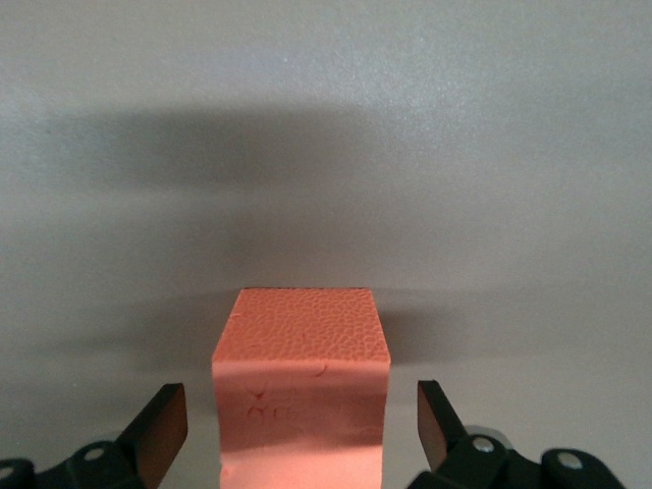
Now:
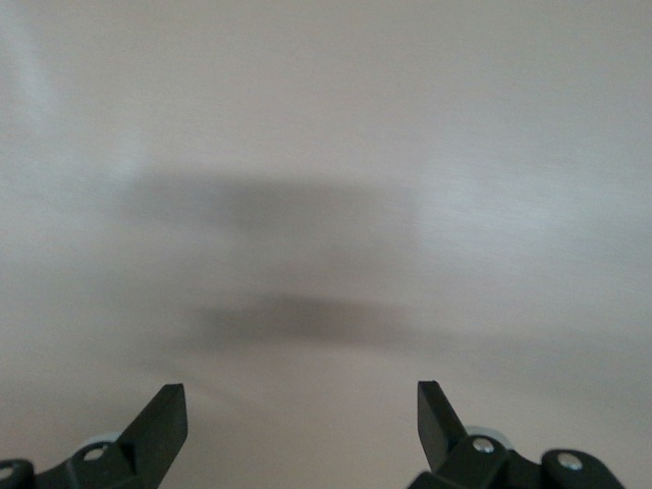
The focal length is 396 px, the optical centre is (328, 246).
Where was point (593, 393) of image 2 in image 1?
[152, 192]
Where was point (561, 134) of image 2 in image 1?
out of view
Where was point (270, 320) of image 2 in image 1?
out of view
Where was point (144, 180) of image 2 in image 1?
out of view
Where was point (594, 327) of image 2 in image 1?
[116, 82]
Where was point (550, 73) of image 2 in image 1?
out of view
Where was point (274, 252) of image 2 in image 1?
out of view
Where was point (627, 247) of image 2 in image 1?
out of view
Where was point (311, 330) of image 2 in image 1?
out of view
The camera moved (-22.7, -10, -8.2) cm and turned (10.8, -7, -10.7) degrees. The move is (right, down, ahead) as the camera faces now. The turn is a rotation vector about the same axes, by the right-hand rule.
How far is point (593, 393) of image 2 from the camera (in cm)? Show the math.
Same point in image 1: (152, 192)
Lens distortion: small
Corrected for the turn = (152, 192) rotated by (-10.8, 7, 10.7) degrees = (215, 242)
Disparity in x = 215 − 593 = -378 px
Pixels from centre = 215 − 328 = -113 px
Depth = (focal length × move right − pixels from centre × move ahead) ÷ disparity = (396 × (-22.7) − (-113) × (-8.2)) ÷ (-378) = (-8989.2 − 926.6) ÷ (-378) = -9915.8 ÷ (-378) = 26.2 cm
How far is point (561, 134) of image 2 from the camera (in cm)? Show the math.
Same point in image 1: out of view, so can't triangulate
Depth ≈ 24.7 cm
